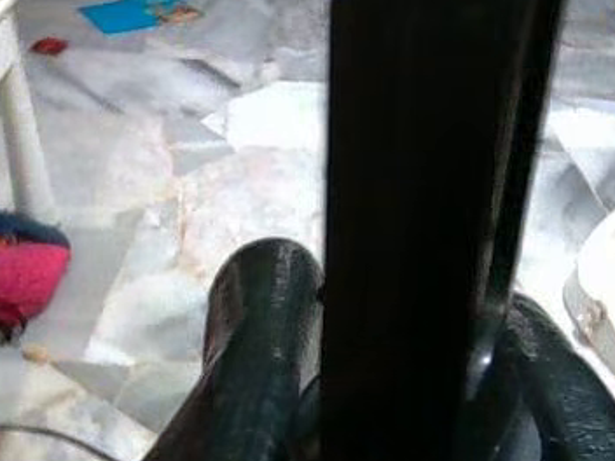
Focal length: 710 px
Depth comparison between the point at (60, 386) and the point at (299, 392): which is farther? Looks like the point at (60, 386).
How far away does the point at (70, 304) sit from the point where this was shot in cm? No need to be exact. The camera is 111 cm from the point at (70, 304).
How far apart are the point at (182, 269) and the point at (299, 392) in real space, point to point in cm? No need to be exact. Around 114 cm.
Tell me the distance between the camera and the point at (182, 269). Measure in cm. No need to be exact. Close to 119 cm.
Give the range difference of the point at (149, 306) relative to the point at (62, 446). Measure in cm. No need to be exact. Around 20 cm, I think.
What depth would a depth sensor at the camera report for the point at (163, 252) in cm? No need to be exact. Depth: 122 cm.
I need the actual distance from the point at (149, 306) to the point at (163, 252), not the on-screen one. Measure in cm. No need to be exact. I get 13 cm.
